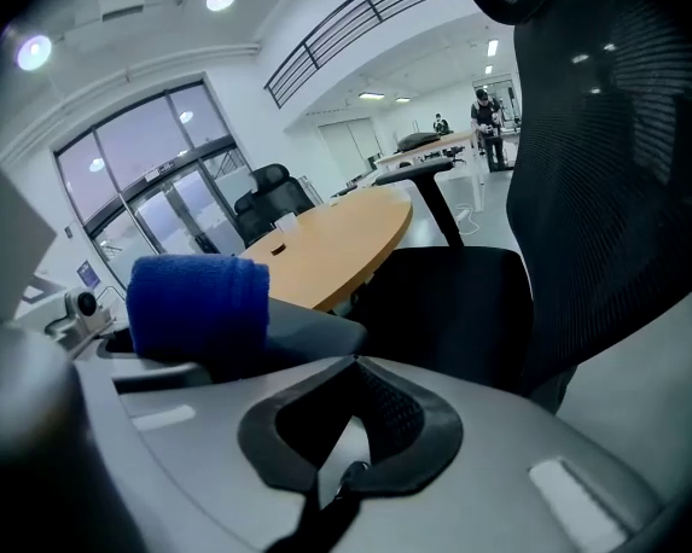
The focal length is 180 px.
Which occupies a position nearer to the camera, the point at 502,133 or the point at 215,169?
the point at 502,133

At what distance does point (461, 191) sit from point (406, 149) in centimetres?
107.4

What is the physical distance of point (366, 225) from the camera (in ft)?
1.499

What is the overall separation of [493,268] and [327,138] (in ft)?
20.370

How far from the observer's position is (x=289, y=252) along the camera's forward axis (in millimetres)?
565

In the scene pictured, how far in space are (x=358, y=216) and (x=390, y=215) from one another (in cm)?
13.7

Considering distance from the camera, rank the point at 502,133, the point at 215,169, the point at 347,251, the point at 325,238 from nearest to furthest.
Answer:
1. the point at 347,251
2. the point at 325,238
3. the point at 502,133
4. the point at 215,169

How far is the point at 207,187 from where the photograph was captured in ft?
10.053

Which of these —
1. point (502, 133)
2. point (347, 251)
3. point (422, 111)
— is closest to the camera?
point (347, 251)

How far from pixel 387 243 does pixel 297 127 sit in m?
5.521

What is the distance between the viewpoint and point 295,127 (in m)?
3.924

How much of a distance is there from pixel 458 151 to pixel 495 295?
5.747m

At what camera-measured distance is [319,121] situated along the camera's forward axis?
14.376 ft

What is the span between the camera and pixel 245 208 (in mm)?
1890

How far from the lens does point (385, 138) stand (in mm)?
6295

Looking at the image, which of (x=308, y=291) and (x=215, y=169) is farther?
(x=215, y=169)

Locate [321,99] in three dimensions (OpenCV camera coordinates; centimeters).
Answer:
(-56.0, -371.4, 288.9)

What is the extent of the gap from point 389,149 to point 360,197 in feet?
25.626

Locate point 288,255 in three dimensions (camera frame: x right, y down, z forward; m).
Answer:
(-0.180, -0.065, 0.553)

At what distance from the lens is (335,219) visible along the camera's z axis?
64.2cm

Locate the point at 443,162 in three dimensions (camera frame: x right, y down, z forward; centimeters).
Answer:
(26.0, -30.5, 39.9)

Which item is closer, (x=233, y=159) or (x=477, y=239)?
(x=477, y=239)

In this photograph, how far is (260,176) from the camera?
3.585 ft
